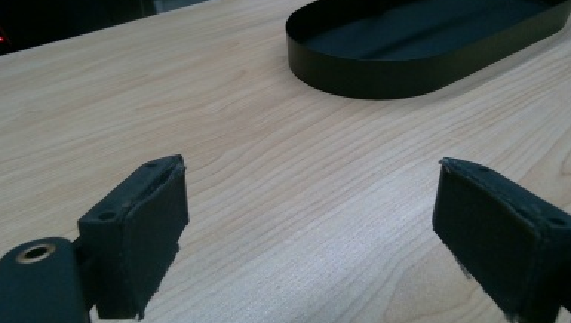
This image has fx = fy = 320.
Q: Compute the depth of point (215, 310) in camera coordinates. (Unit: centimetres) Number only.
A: 13.2
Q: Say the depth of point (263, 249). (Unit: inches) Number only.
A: 6.0
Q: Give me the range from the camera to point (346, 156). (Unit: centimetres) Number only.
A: 19.4
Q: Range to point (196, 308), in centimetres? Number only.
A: 13.3
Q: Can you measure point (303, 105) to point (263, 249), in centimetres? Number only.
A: 12.2
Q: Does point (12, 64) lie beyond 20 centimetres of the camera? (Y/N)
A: Y
